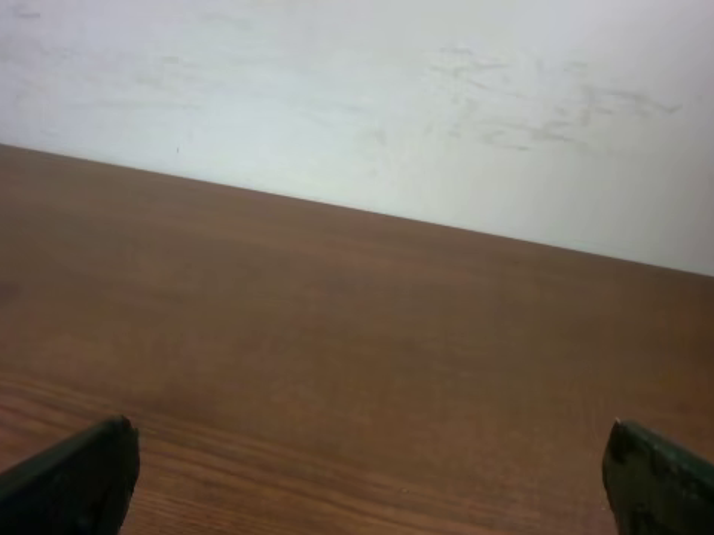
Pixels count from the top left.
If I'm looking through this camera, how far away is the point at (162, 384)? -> 33.2 centimeters or so.
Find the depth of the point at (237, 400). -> Its depth is about 32.7 centimeters.
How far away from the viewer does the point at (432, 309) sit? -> Approximately 45.3 centimeters.
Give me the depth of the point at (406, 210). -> It's roughly 62.9 centimeters from the lens.
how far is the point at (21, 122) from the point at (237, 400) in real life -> Best guess: 58.9 centimeters.
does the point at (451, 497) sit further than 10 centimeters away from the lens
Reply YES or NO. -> YES
